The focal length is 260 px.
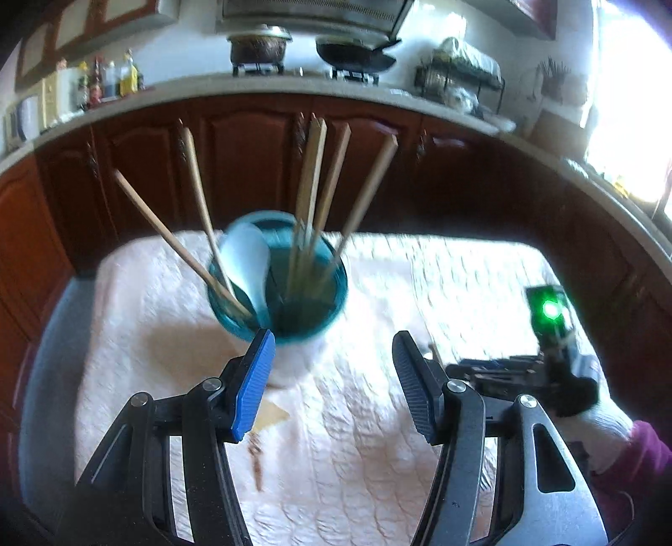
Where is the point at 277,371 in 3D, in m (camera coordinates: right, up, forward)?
(-0.050, -0.087, 0.220)

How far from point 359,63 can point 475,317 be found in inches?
36.65

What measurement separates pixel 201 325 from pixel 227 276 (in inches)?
4.54

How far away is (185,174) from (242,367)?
873 mm

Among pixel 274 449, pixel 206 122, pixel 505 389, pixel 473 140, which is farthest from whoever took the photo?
pixel 473 140

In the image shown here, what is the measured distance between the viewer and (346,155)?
0.814m

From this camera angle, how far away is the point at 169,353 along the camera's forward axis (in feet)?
0.803

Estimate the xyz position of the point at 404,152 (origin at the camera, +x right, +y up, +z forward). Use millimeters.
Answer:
(259, 441, 838)

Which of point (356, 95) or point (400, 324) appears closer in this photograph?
point (400, 324)

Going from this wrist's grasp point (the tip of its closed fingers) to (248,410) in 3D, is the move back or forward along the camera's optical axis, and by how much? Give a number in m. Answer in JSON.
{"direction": "back", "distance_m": 0.053}

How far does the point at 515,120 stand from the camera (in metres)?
1.055

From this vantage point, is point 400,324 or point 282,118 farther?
point 282,118

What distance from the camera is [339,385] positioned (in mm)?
262

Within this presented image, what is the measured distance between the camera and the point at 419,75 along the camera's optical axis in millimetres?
1039

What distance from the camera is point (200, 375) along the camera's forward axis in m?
0.239

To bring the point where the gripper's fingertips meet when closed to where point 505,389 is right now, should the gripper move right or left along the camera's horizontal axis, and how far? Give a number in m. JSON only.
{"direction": "right", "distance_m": 0.137}

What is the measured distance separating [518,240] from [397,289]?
0.785 metres

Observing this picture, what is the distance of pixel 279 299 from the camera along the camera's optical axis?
0.803ft

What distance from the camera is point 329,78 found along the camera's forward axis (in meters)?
0.702

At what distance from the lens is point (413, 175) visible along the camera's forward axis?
2.976 feet

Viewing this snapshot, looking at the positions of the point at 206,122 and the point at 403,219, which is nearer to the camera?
the point at 206,122

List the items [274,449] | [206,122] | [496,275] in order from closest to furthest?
1. [274,449]
2. [496,275]
3. [206,122]

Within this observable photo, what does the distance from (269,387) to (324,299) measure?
11.7 centimetres

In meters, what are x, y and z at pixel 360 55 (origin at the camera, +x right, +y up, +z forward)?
(0.102, 0.786, 0.678)

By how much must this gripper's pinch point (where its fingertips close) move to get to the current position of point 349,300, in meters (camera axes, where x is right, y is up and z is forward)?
(0.023, 0.001, 0.216)

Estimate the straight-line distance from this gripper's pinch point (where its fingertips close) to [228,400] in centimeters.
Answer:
6.8

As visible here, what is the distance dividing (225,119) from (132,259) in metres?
0.577
